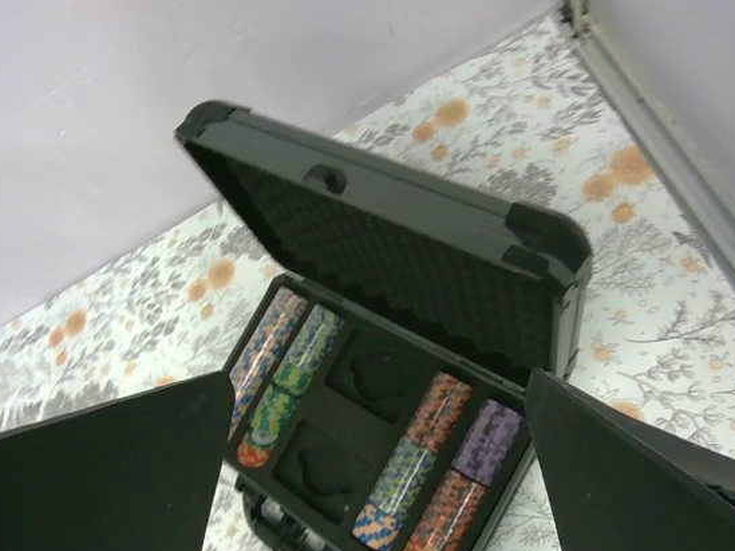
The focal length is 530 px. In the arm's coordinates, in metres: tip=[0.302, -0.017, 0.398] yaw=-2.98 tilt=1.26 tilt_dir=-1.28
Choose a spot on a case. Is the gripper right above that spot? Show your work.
Case: pixel (445, 278)
Going straight down, the gripper lands at: (526, 468)
Gap right in the picture ≈ -0.031 m
Gap up in the picture ≈ 0.131 m
Picture right, in the arm's axes = (cos(yaw), sin(yaw)) = (cos(-2.98), sin(-2.98)) = (-0.987, -0.161)
Picture up, in the arm's axes = (-sin(yaw), cos(yaw)) = (0.161, -0.987)
Move = gap right · picture right + gap up · picture up = -0.031 · (-0.987, -0.161) + 0.131 · (0.161, -0.987) = (0.052, -0.124) m
Goal = tip + move = (0.302, -0.017) + (0.052, -0.124) = (0.354, -0.141) m
Distance to move = √(0.052² + (-0.124)²) = 0.134 m
Lined up (within 0.02 m)? 0.134 ≥ 0.02, so no
